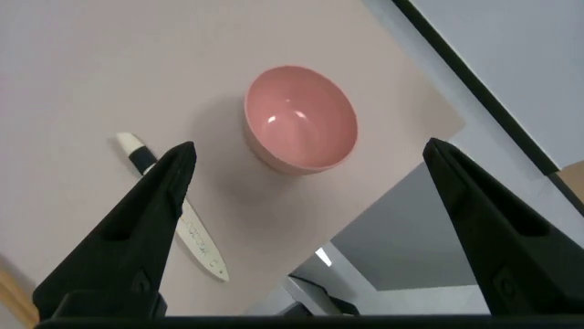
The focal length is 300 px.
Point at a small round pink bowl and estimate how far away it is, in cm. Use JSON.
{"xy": [301, 118], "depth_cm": 43.8}
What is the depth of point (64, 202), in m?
0.312
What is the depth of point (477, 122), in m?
1.718
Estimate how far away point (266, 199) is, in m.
0.387
